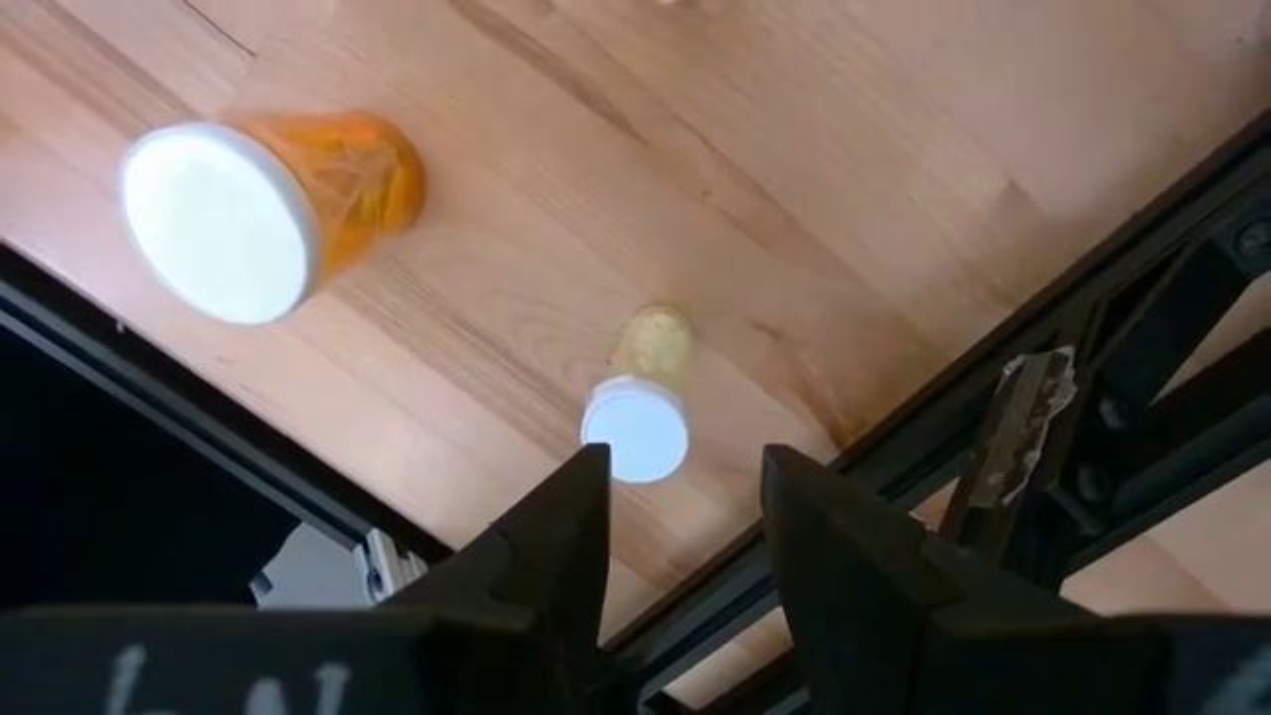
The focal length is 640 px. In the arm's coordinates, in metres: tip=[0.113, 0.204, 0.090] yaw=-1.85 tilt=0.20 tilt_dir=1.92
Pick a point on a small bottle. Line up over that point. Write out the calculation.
Small bottle: at (636, 428)
Going straight down, the gripper lands at: (721, 273)
Offset right in the image ≈ -0.016 m
Offset up in the image ≈ -0.017 m
Image right, in the arm's axes = (cos(yaw), sin(yaw)) = (cos(-1.85), sin(-1.85)) = (-0.276, -0.961)
Image up, in the arm's axes = (-sin(yaw), cos(yaw)) = (0.961, -0.276)
Move = offset right × image right + offset up × image up = -0.016 × (-0.276, -0.961) + (-0.017) × (0.961, -0.276) = (-0.012, 0.020) m
New position = tip + move = (0.113, 0.204) + (-0.012, 0.020) = (0.101, 0.224) m
Distance to move = √((-0.012)² + 0.020²) = 0.023 m
Lined up before moving (within 0.02 m)? 0.023 ≥ 0.02, so no
